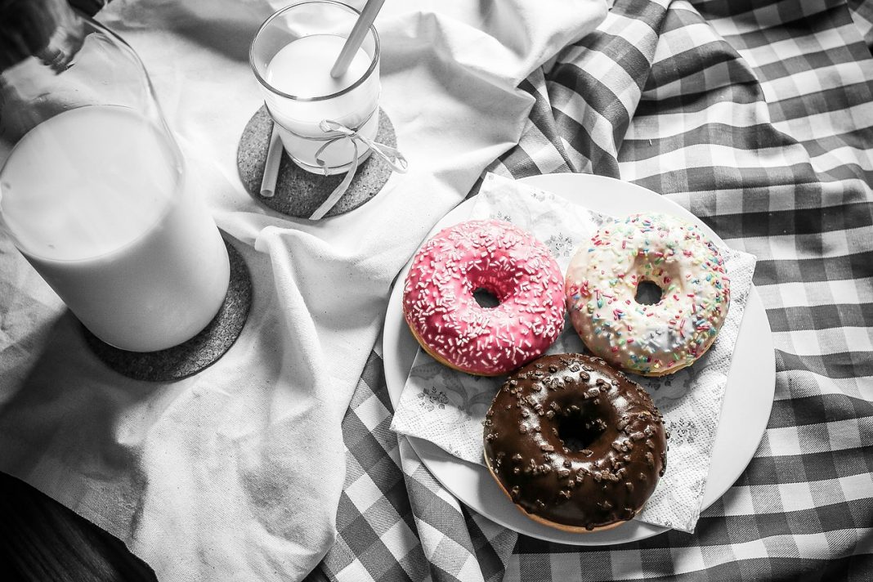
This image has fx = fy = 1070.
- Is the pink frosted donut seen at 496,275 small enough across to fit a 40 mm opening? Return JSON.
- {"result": false}
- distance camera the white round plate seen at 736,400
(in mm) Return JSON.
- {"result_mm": 572}
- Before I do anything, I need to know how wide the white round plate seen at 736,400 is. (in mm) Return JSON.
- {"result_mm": 207}
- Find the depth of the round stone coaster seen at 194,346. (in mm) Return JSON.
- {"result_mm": 583}
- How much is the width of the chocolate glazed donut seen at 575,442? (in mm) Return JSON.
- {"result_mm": 93}
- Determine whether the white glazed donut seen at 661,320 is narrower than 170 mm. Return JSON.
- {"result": true}
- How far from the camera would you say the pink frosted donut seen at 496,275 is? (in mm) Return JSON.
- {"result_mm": 584}
